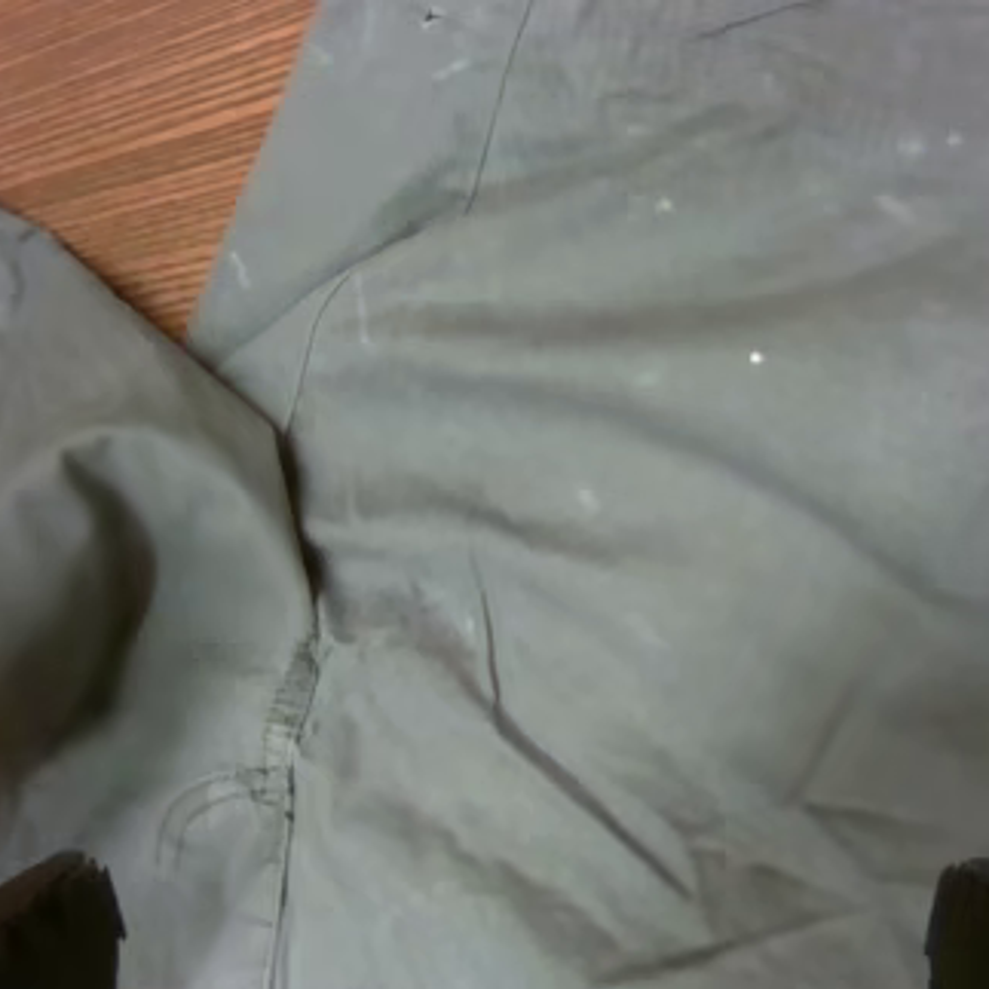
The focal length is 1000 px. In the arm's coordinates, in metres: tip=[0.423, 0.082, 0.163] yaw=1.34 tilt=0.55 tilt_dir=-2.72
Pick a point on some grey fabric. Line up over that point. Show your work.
Grey fabric: at (825, 347)
Spot straight below the gripper: (758, 685)
Error right in the picture ≈ 0.016 m
Error up in the picture ≈ 0.086 m
Picture right, in the arm's axes = (cos(yaw), sin(yaw)) = (cos(1.34), sin(1.34)) = (0.229, 0.973)
Picture up, in the arm's axes = (-sin(yaw), cos(yaw)) = (-0.973, 0.229)
Move = error right · picture right + error up · picture up = 0.016 · (0.229, 0.973) + 0.086 · (-0.973, 0.229) = (-0.080, 0.035) m
New position = tip + move = (0.423, 0.082) + (-0.080, 0.035) = (0.343, 0.117) m
Length of the move = √((-0.080)² + 0.035²) = 0.087 m
Already lined up (within 0.02 m)? 0.087 ≥ 0.02, so no
